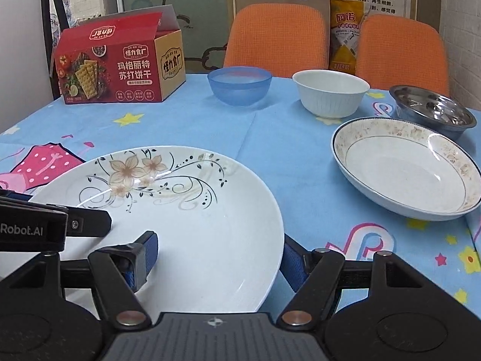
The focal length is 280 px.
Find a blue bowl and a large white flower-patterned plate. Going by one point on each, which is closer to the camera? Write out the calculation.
Blue bowl: pixel (239, 84), depth ≈ 38.8 cm
Large white flower-patterned plate: pixel (186, 215), depth ≈ 17.7 cm
Comparison: 17.7 < 38.8
Closer to the camera: large white flower-patterned plate
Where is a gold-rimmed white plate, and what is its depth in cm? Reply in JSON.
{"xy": [406, 166], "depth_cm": 26.7}
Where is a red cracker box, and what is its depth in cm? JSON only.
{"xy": [118, 67], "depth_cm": 44.9}
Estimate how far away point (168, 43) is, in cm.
46.5
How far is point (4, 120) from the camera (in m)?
0.604
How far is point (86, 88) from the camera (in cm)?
48.7
